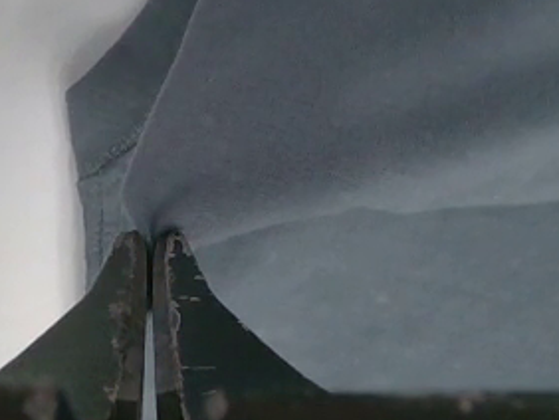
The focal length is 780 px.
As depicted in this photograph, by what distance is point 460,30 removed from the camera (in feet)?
0.706

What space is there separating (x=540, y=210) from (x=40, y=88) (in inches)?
6.35

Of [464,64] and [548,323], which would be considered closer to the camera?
[464,64]

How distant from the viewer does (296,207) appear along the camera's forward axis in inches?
8.83

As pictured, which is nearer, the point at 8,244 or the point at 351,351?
the point at 8,244

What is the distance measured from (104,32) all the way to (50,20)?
1.5cm

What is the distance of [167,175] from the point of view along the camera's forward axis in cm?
21.2

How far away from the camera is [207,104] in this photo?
20.9cm

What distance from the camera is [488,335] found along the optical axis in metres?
0.273

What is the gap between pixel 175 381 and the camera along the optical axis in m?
0.079

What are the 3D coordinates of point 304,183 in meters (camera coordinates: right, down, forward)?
(0.006, -0.008, 0.220)

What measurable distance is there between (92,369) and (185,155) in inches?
5.26

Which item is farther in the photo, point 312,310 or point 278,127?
point 312,310

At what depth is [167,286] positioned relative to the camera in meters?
0.111

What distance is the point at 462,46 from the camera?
0.216m

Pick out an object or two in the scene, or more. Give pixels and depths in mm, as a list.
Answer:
- cloth (450, 34): 215 mm

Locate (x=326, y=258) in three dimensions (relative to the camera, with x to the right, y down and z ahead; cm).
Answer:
(1.3, 1.5, 24.9)

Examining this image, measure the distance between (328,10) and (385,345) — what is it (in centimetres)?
11.6
